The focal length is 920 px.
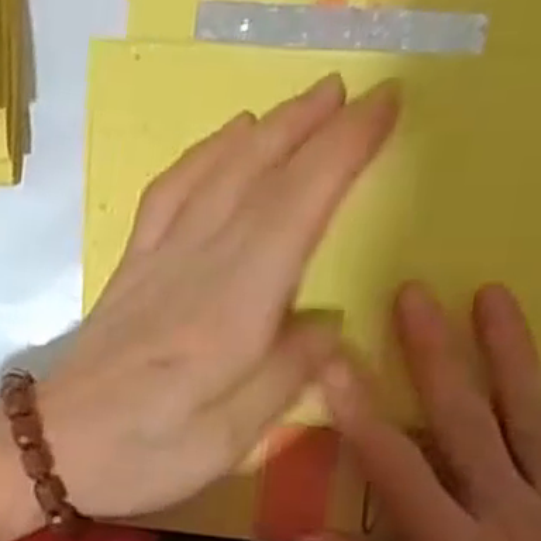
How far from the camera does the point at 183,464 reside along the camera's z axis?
250 mm

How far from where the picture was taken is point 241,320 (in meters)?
0.25

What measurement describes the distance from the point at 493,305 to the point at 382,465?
60 millimetres

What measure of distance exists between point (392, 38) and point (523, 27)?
1.53 inches

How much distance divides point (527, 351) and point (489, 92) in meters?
0.08

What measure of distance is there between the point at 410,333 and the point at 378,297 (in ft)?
0.05

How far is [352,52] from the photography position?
308 millimetres

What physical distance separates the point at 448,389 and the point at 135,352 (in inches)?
3.97

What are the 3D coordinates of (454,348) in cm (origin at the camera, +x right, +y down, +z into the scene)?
(5.7, 2.6, 29.7)

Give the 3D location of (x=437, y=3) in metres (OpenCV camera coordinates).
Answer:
(0.050, -0.081, 0.311)

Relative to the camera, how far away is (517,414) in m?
0.29

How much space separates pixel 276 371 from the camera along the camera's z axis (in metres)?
0.27

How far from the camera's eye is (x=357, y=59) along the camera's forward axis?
306 mm

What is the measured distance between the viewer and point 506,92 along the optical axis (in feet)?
1.01

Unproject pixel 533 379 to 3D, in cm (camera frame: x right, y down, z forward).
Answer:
(8.0, 3.5, 29.4)

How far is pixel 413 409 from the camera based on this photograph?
0.968ft

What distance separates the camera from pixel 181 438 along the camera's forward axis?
0.25 metres

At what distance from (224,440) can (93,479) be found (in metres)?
0.04
